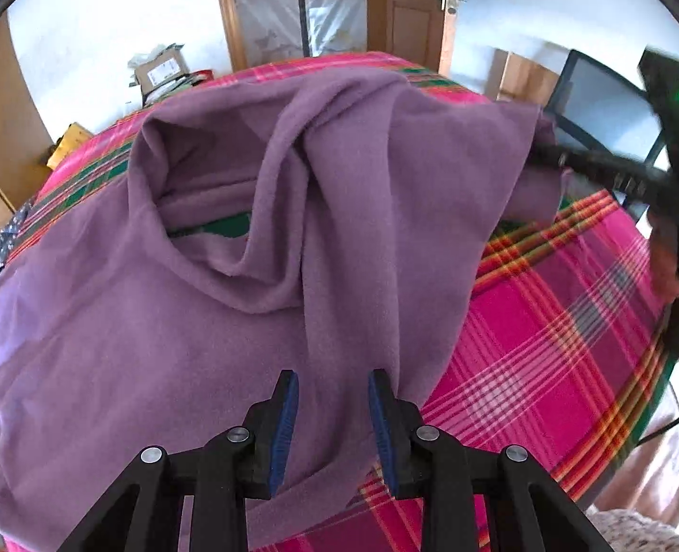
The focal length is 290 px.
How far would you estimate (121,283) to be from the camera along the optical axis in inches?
6.32

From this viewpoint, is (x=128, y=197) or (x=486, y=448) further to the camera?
(x=128, y=197)

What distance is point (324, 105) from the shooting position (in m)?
0.122

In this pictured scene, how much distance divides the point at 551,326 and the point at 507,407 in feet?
0.206

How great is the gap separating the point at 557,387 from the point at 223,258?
0.660 feet

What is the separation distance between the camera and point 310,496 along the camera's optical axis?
9.9 centimetres

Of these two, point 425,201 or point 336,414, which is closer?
point 336,414

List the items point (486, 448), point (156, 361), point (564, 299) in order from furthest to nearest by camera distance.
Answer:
point (564, 299) → point (156, 361) → point (486, 448)

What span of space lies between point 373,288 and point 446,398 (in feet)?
0.213

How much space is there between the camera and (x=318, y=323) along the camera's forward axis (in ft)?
0.416

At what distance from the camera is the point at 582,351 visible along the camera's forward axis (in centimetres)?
13.3

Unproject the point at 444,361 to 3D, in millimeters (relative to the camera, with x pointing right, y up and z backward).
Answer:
(51, -40, -130)

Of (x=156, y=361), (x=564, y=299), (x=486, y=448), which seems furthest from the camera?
(x=564, y=299)

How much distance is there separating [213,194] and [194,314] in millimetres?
85

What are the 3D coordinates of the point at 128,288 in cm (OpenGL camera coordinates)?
(-13.9, -0.5, -15.8)

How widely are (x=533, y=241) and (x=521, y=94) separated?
1.170 metres

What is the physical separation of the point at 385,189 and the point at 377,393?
0.271 ft

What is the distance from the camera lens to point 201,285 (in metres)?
0.148

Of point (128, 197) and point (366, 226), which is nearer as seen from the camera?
point (366, 226)

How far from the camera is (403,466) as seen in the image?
0.062 m

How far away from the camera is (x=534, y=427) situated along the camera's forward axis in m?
0.112

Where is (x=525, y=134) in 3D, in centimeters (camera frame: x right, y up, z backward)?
(11.6, 9.2, -14.2)

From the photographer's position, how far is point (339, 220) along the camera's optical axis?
12.6 cm
